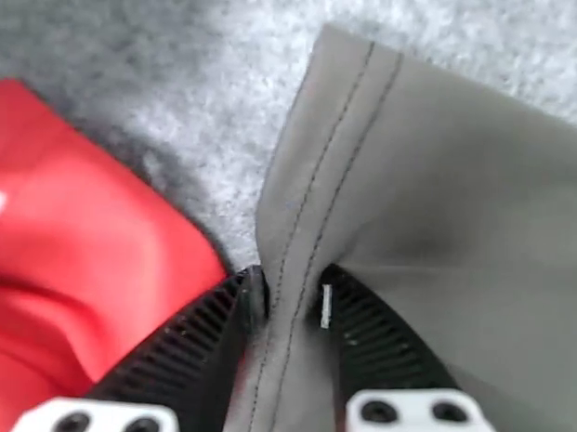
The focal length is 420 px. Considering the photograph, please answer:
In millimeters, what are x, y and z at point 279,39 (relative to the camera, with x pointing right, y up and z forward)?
(-2, 42, 100)

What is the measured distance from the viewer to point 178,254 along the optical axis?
111 millimetres

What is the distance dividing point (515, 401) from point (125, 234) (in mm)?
125

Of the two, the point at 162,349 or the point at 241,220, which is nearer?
the point at 162,349

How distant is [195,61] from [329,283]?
6.6 centimetres

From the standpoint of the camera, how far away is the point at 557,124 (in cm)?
10.6

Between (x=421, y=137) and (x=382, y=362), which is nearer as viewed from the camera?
(x=382, y=362)

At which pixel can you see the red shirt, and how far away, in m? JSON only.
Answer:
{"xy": [75, 234], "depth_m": 0.104}

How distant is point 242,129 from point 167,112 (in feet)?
0.062

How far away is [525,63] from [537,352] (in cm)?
8.3

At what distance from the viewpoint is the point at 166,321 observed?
99 mm

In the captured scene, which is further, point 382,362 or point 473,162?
point 473,162

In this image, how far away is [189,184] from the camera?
0.114 m

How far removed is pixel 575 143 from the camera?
0.106 metres

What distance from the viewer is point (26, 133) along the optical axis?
0.314ft

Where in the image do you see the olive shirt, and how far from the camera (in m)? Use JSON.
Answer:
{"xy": [438, 198], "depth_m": 0.114}

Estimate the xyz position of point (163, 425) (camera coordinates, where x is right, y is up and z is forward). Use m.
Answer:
(-0.021, -0.035, 0.070)

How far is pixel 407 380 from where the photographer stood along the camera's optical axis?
0.084 meters

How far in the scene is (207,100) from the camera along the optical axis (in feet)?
0.343
